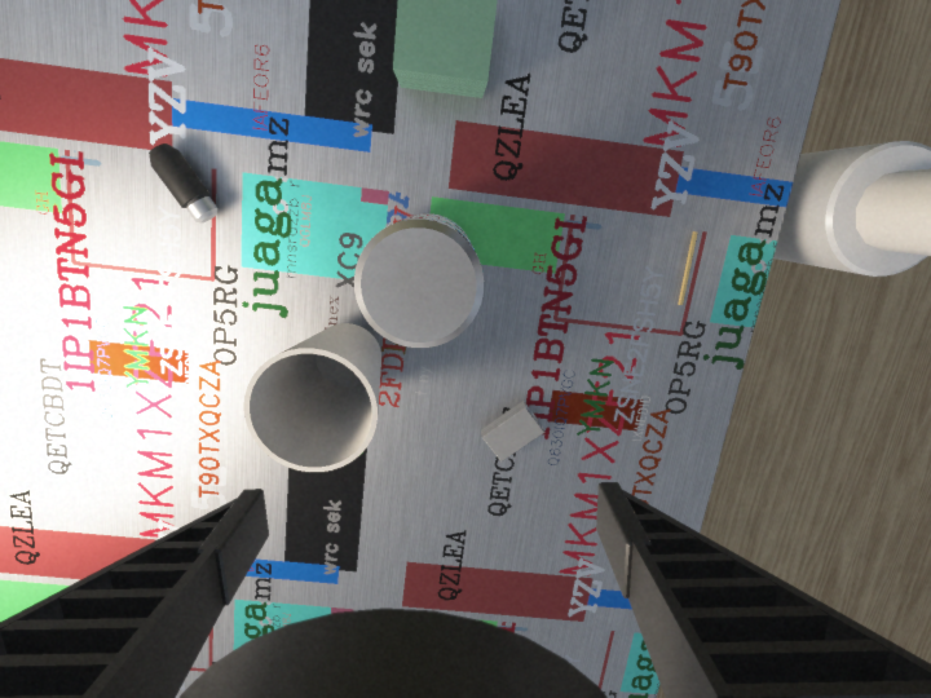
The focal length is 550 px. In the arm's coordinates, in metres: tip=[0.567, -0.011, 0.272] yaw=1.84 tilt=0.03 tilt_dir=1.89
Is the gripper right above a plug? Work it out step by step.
Plug: at (182, 182)
Going straight down, the gripper lands at: (443, 308)
Offset right in the image: about -0.166 m
Offset up in the image: about 0.090 m
Image right, in the arm's axes = (cos(yaw), sin(yaw)) = (cos(1.84), sin(1.84)) = (-0.266, 0.964)
Image up, in the arm's axes = (-sin(yaw), cos(yaw)) = (-0.964, -0.266)
Move = offset right * image right + offset up * image up = -0.166 * (-0.266, 0.964) + 0.090 * (-0.964, -0.266) = (-0.043, -0.184) m
Target = tip + move = (0.567, -0.011) + (-0.043, -0.184) = (0.524, -0.195) m
Distance to move = sqrt((-0.043)^2 + (-0.184)^2) = 0.189 m
Lined up (within 0.02 m)? 0.189 >= 0.02, so no
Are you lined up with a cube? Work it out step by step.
Cube: at (444, 45)
Going straight down, the gripper lands at: (443, 308)
Offset right in the image: about 0.006 m
Offset up in the image: about 0.160 m
Image right, in the arm's axes = (cos(yaw), sin(yaw)) = (cos(1.84), sin(1.84)) = (-0.266, 0.964)
Image up, in the arm's axes = (-sin(yaw), cos(yaw)) = (-0.964, -0.266)
Move = offset right * image right + offset up * image up = 0.006 * (-0.266, 0.964) + 0.160 * (-0.964, -0.266) = (-0.156, -0.037) m
Target = tip + move = (0.567, -0.011) + (-0.156, -0.037) = (0.411, -0.048) m
Distance to move = sqrt((-0.156)^2 + (-0.037)^2) = 0.160 m
Lined up (within 0.02 m)? 0.160 >= 0.02, so no
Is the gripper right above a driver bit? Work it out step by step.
Driver bit: at (688, 268)
Going straight down, the gripper lands at: (443, 308)
Offset right in the image: about 0.177 m
Offset up in the image: about 0.026 m
Image right, in the arm's axes = (cos(yaw), sin(yaw)) = (cos(1.84), sin(1.84)) = (-0.266, 0.964)
Image up, in the arm's axes = (-sin(yaw), cos(yaw)) = (-0.964, -0.266)
Move = offset right * image right + offset up * image up = 0.177 * (-0.266, 0.964) + 0.026 * (-0.964, -0.266) = (-0.072, 0.164) m
Target = tip + move = (0.567, -0.011) + (-0.072, 0.164) = (0.495, 0.153) m
Distance to move = sqrt((-0.072)^2 + 0.164^2) = 0.179 m
Lined up (within 0.02 m)? 0.179 >= 0.02, so no
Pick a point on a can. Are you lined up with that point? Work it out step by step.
Can: at (419, 281)
Going straight down, the gripper lands at: (443, 308)
Offset right in the image: about -0.009 m
Offset up in the image: about 0.038 m
Image right, in the arm's axes = (cos(yaw), sin(yaw)) = (cos(1.84), sin(1.84)) = (-0.266, 0.964)
Image up, in the arm's axes = (-sin(yaw), cos(yaw)) = (-0.964, -0.266)
Move = offset right * image right + offset up * image up = -0.009 * (-0.266, 0.964) + 0.038 * (-0.964, -0.266) = (-0.034, -0.019) m
Target = tip + move = (0.567, -0.011) + (-0.034, -0.019) = (0.533, -0.030) m
Distance to move = sqrt((-0.034)^2 + (-0.019)^2) = 0.039 m
Lined up (within 0.02 m)? 0.039 >= 0.02, so no
